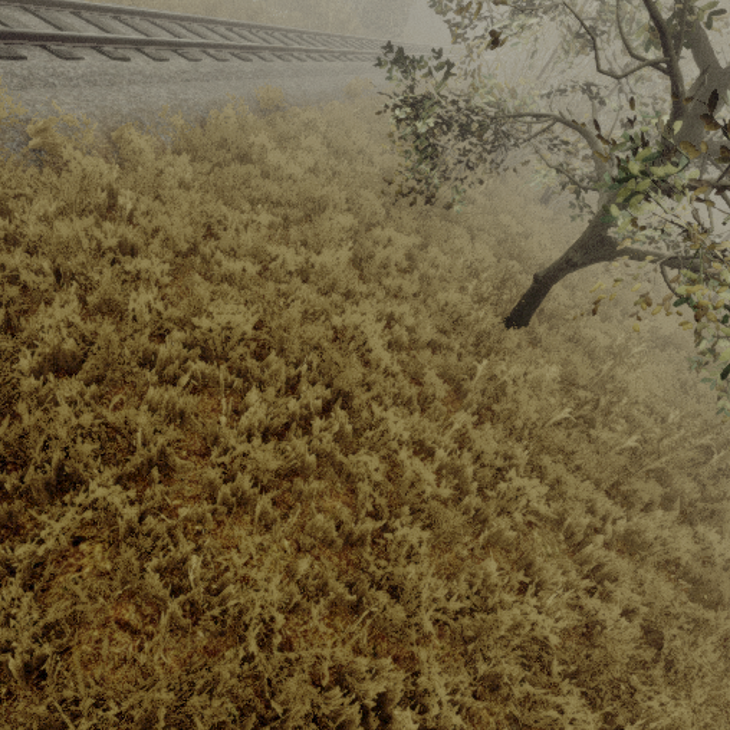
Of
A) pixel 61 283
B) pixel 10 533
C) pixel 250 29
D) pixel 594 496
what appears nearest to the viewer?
pixel 10 533

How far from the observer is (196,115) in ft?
28.7

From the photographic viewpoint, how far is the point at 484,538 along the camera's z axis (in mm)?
4603

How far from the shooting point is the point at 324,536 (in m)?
4.08

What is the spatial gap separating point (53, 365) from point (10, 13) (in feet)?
26.5

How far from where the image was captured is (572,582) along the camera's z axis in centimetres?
460

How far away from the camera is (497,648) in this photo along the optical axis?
379cm

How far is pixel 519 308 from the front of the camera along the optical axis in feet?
25.1

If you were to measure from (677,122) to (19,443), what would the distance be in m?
5.73

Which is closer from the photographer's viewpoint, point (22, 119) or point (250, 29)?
point (22, 119)

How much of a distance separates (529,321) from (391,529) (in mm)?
4880

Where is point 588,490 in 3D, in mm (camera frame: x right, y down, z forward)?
(2714, 1517, 5532)

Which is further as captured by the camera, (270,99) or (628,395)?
(270,99)

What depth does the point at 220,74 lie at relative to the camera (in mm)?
10467

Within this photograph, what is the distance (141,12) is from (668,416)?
13921 mm

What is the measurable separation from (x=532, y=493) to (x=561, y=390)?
9.83 feet

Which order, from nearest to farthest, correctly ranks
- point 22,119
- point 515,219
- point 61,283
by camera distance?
point 61,283
point 22,119
point 515,219

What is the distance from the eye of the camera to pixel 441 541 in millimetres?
4415

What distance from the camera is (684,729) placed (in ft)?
11.9

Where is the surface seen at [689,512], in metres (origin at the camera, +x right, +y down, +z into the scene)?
(4.32, 1.95, 6.05)

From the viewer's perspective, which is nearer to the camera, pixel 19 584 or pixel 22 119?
pixel 19 584

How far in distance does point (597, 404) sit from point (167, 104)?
28.6 feet

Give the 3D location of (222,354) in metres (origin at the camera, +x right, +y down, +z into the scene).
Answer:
(-1.57, -0.13, 5.10)
